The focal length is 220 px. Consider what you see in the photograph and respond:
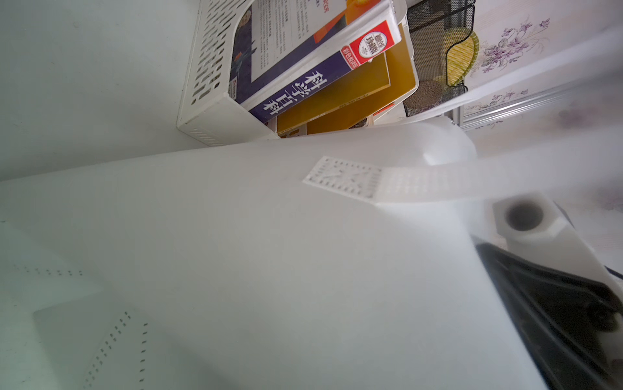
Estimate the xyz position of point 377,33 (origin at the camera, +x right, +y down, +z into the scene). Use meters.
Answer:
(0.058, -0.122, 0.179)

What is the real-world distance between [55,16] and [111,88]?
6.0 centimetres

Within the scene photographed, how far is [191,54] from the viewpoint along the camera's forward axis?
11.82 inches

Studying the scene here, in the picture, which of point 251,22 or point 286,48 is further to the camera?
point 251,22

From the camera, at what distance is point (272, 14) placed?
0.257 metres

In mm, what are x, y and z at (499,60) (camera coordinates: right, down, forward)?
(536, -344, 609)

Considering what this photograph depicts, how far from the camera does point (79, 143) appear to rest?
18.5cm

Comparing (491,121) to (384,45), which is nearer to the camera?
(384,45)

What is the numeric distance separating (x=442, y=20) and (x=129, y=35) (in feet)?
1.713

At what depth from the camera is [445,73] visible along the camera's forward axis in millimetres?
531

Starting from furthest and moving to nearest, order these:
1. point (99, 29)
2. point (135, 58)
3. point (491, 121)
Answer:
point (491, 121)
point (135, 58)
point (99, 29)

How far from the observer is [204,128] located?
0.868ft

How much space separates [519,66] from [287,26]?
2.480 feet

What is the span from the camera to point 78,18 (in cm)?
20.1

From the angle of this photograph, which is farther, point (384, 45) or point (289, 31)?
point (289, 31)

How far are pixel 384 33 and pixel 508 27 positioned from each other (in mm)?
611

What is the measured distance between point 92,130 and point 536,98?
3.490ft

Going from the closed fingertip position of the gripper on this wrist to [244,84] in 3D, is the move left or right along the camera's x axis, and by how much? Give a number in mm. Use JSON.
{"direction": "left", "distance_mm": 77}

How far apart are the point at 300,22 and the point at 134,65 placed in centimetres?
18.4

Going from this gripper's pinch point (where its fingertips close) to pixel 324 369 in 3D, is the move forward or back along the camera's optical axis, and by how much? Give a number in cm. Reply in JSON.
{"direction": "back", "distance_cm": 3.5}

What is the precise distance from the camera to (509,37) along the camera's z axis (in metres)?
0.554

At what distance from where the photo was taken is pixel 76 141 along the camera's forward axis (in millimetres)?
183

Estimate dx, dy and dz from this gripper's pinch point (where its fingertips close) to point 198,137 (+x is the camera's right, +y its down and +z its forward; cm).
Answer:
(-14.0, -11.6, 18.4)

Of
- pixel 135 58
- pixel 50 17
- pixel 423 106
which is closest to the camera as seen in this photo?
pixel 50 17

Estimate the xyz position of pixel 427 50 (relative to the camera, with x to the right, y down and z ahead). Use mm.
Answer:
(264, -291, 478)

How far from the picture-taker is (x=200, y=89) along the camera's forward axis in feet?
0.862

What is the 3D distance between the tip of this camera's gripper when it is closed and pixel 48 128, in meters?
0.238
